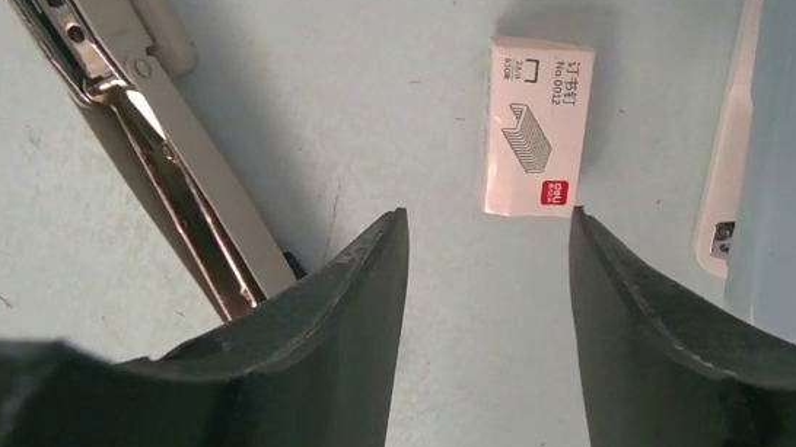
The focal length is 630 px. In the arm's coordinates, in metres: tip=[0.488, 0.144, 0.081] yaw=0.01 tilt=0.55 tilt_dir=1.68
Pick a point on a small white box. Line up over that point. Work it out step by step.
Small white box: at (541, 69)
Spot straight below the gripper: (497, 156)
Gap right in the image ~ 0.013 m
Gap up in the image ~ 0.028 m
Image right, in the arm's axes = (cos(yaw), sin(yaw)) = (cos(0.01), sin(0.01)) = (1.000, 0.010)
Image up, in the arm's axes = (-sin(yaw), cos(yaw)) = (-0.010, 1.000)
Move = gap right * image right + gap up * image up = 0.013 * (1.000, 0.010) + 0.028 * (-0.010, 1.000) = (0.013, 0.028) m
Goal = tip + move = (0.488, 0.144) + (0.013, 0.028) = (0.501, 0.172) m
Distance to move = sqrt(0.013**2 + 0.028**2) = 0.031 m
Lined up already (within 0.02 m)? 0.031 >= 0.02, so no
